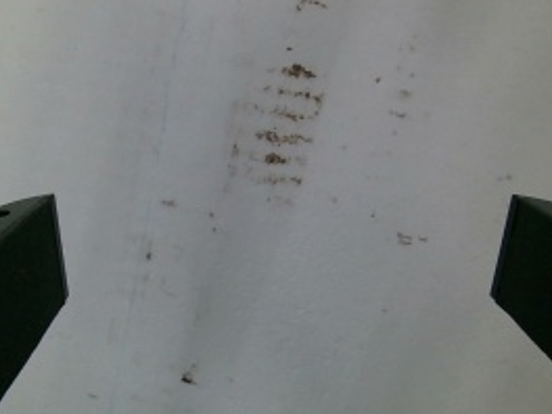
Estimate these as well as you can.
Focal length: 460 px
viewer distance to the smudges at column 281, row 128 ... 23.2 cm
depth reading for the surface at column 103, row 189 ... 23.5 cm
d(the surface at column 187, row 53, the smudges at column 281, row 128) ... 6.1 cm
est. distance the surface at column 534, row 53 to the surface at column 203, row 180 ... 17.5 cm
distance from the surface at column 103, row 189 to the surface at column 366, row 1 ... 16.4 cm
